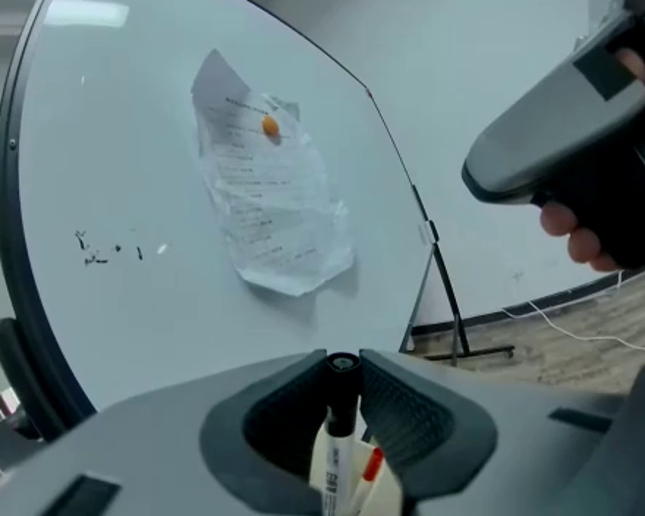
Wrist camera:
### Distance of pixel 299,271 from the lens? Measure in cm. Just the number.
26

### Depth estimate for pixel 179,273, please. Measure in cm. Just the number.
16

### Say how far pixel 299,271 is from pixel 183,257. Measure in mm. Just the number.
129

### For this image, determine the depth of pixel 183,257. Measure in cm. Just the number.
17

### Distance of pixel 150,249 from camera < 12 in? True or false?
true

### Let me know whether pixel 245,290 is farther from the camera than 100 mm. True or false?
true

